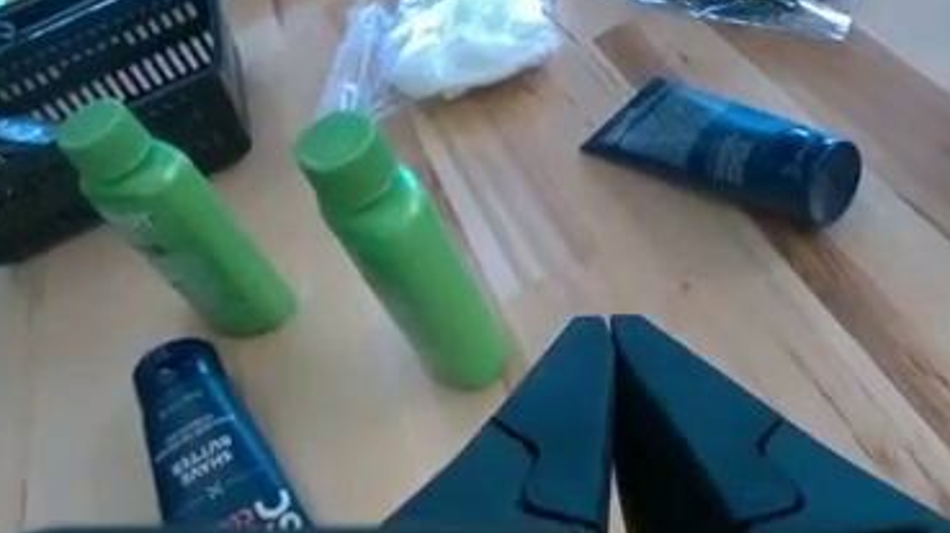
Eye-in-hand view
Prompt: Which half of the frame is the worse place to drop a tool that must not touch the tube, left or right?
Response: right

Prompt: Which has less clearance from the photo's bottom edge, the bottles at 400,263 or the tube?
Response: the bottles

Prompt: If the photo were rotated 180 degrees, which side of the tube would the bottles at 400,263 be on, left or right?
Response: right

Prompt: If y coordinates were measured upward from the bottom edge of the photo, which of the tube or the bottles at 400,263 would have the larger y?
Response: the tube

